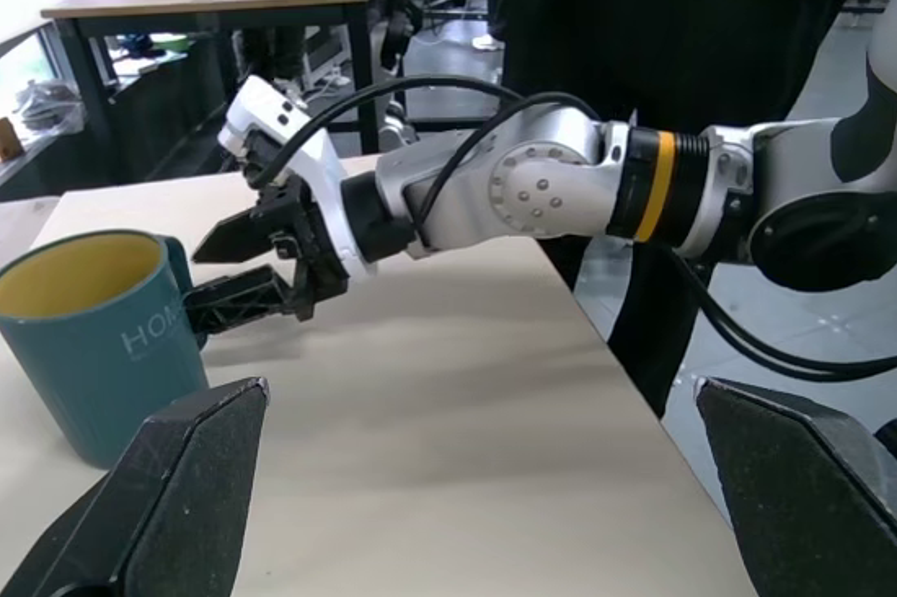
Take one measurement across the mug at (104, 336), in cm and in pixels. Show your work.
Actual size ≈ 7.7 cm
Edge pixels: (32, 383), (182, 287)
Size in pixels = √((182 - 32)² + (383 - 287)²) = 178 px
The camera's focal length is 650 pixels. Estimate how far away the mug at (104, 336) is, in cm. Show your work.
Distance = focal length × actual size / size in pixels = 650 × 7.7 / 178 = 28.1 cm
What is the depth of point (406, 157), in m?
0.345
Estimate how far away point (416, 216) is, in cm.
34.4
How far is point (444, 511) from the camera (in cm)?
28.6
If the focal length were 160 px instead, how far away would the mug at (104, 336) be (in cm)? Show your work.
Distance = focal length × actual size / size in pixels = 160 × 7.7 / 178 = 6.9 cm
